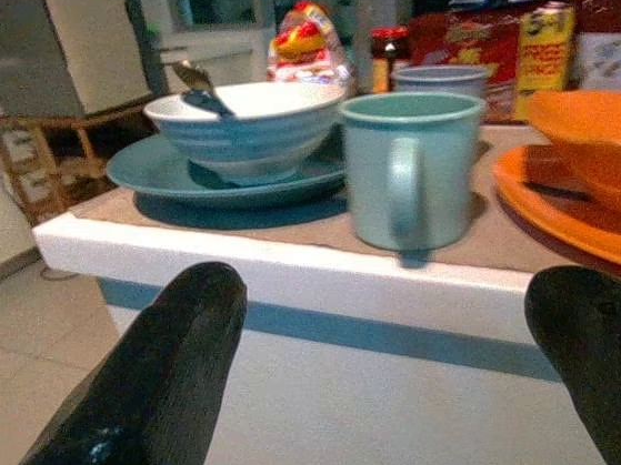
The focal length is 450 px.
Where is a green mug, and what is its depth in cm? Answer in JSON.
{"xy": [412, 165], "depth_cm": 21.2}
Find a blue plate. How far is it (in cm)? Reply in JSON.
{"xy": [167, 172], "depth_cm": 37.2}
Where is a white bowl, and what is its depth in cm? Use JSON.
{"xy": [250, 120], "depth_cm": 29.3}
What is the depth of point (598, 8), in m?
0.44
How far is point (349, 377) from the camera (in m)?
0.31
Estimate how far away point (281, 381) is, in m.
0.33
